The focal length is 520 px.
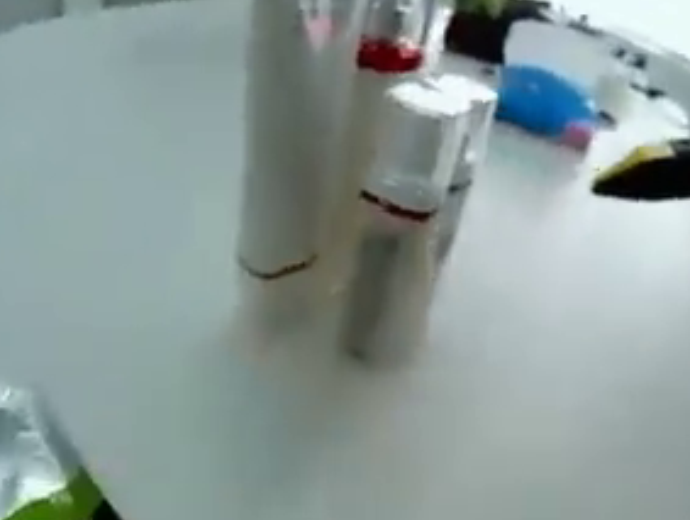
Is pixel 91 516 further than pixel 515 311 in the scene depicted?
No

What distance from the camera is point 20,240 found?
265 millimetres

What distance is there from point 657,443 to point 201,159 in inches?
13.92

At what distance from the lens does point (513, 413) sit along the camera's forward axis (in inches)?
8.80

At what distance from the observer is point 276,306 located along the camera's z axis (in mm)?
230

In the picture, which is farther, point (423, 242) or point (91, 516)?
point (423, 242)

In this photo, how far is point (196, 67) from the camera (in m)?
0.59

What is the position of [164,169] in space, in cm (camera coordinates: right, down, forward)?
(-12.9, -6.8, 35.6)

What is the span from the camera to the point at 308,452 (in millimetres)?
189

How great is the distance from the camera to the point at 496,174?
0.45 metres

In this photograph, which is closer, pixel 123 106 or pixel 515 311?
pixel 515 311

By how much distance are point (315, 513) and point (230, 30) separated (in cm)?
81.1

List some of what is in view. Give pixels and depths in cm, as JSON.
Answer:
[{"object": "tall white tube", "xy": [303, 84], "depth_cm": 17.5}, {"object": "red collar", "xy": [388, 54], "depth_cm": 20.7}]

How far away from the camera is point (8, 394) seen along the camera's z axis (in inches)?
7.11

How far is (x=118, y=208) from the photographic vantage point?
30.7 cm

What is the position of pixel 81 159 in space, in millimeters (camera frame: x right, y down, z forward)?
(-198, -83, 354)

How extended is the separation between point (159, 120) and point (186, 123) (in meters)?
0.03

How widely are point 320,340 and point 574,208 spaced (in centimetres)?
29.7
